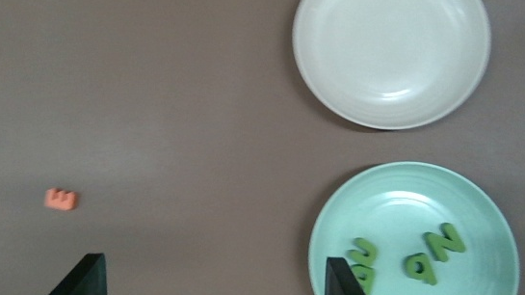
Give the horizontal offset in the image from the fingertips to the pale green plate at (409, 199). Answer: It's 18.8 centimetres right.
Horizontally speaking, is the empty cream plate at (392, 39) right of the tool tip? Answer: yes
lateral offset of the orange letter at (62, 199) from the gripper fingers? Answer: 19.5 centimetres left or so.
